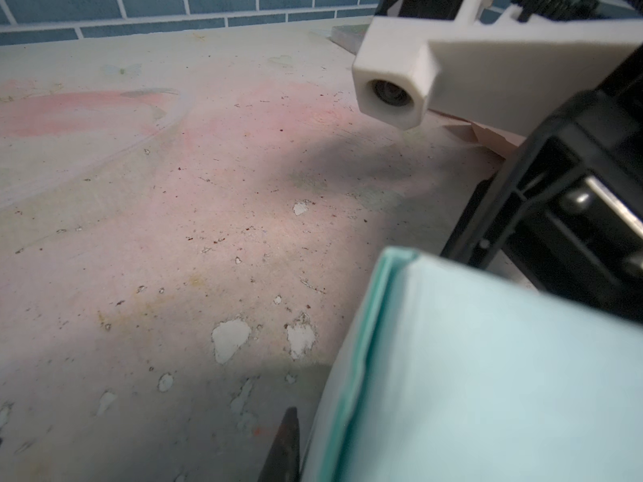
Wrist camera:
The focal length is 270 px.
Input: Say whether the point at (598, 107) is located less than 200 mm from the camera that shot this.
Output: Yep
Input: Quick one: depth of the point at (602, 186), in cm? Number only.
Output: 7.2
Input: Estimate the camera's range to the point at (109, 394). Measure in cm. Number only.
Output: 11.1
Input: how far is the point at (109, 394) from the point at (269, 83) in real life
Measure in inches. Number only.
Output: 13.1
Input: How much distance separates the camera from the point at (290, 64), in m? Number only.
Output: 0.391
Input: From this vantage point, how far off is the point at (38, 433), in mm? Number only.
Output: 99
